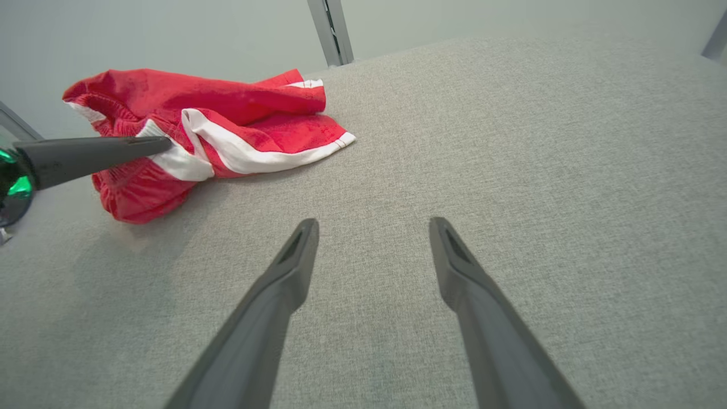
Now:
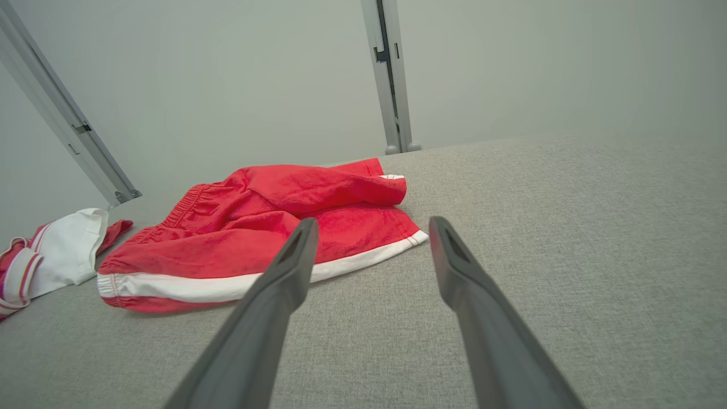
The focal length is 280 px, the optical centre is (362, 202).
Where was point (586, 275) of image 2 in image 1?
[497, 164]
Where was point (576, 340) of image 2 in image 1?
[480, 224]
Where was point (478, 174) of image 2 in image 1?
[406, 79]
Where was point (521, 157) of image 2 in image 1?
[451, 57]
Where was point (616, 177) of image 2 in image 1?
[541, 68]
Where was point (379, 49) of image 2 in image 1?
out of view
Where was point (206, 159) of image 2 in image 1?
hidden
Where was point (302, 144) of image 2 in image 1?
[232, 71]
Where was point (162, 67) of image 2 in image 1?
out of view
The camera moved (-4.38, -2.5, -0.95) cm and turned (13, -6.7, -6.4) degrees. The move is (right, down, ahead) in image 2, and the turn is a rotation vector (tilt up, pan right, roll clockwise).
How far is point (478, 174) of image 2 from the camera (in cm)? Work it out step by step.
Same point in image 1: (406, 79)
Lens distortion: small
Without the rotation = (406, 79) rotated by (-13, 6.7, 6.4) degrees = (446, 154)
Shift in x = 446 - 478 = -32 px
Pixels from centre = 446 - 362 = 84 px
Depth = (focal length * move right - pixels from centre * move ahead) / shift = (280 * (-4.38) - 84 * (-0.95)) / (-32) = (-1226.4 - (-79.8)) / (-32) = -1146.6 / (-32) = 35.8 cm
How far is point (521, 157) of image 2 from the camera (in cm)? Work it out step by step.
Same point in image 1: (451, 57)
Lens distortion: small
Without the rotation = (451, 57) rotated by (-13, 6.7, 6.4) degrees = (491, 137)
Shift in x = 491 - 521 = -30 px
Pixels from centre = 491 - 362 = 129 px
Depth = (focal length * move right - pixels from centre * move ahead) / shift = (280 * (-4.38) - 129 * (-0.95)) / (-30) = (-1226.4 - (-122.55)) / (-30) = -1103.85 / (-30) = 36.8 cm
